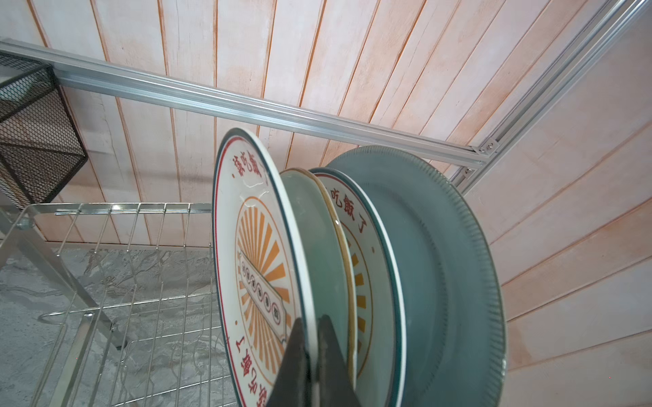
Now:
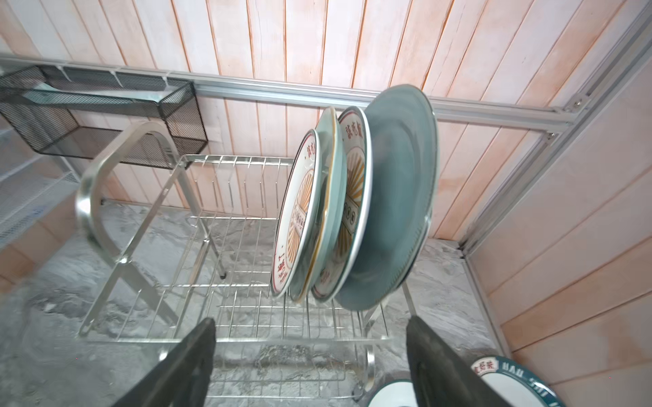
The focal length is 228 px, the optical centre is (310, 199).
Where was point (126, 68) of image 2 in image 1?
out of view
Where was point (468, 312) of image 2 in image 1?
hidden
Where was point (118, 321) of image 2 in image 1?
out of view
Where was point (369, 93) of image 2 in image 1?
[321, 115]
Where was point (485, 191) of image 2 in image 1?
hidden
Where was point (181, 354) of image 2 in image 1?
on the gripper
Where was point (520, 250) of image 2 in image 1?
hidden
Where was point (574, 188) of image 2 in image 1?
[482, 216]
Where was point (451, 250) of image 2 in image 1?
hidden
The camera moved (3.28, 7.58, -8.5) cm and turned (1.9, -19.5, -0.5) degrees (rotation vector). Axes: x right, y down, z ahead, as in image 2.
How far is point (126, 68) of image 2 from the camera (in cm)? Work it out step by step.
Match in image 1: out of view, so can't triangulate
Depth ≈ 47.6 cm
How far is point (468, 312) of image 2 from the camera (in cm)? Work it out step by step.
Match in image 1: hidden, so can't triangulate
Depth ≈ 54.9 cm
